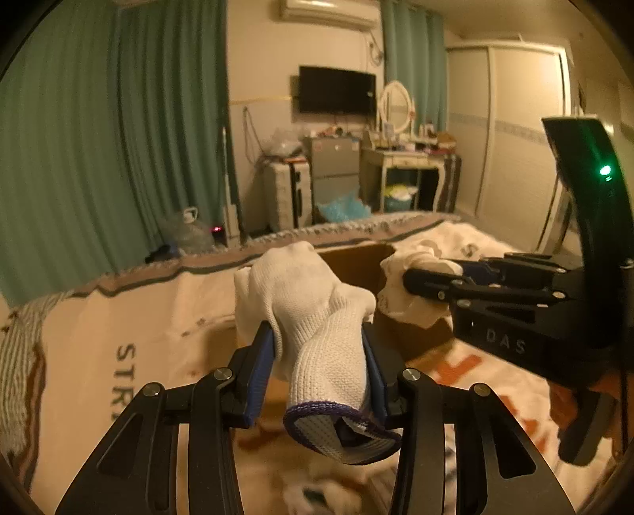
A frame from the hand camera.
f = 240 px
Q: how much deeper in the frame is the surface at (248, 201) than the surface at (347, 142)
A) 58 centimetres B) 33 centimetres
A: B
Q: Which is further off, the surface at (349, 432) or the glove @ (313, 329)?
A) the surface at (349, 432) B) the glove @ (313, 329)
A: B
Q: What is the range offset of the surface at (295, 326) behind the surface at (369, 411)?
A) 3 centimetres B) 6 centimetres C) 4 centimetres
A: C
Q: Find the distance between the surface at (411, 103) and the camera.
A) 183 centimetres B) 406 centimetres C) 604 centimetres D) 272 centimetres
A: A
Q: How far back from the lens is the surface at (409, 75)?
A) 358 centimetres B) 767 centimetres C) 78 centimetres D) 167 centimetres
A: D
